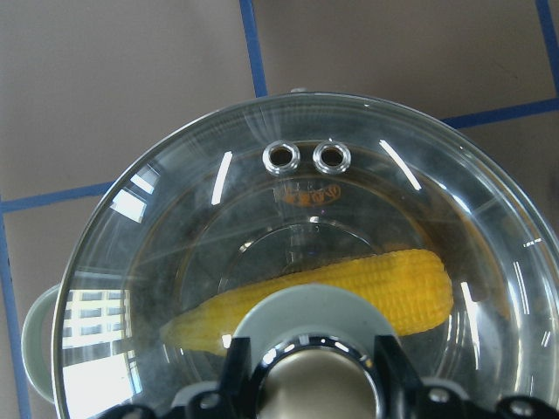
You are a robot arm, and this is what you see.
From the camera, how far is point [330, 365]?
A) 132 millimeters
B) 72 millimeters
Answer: A
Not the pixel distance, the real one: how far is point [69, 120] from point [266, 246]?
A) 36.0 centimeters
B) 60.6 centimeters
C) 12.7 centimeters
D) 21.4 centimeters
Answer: D
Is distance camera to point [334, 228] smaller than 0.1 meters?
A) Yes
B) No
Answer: B
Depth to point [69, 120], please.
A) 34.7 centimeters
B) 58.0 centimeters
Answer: A
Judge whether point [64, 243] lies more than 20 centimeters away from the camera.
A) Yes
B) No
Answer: A
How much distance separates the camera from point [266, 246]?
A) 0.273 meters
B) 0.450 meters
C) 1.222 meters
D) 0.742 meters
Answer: A
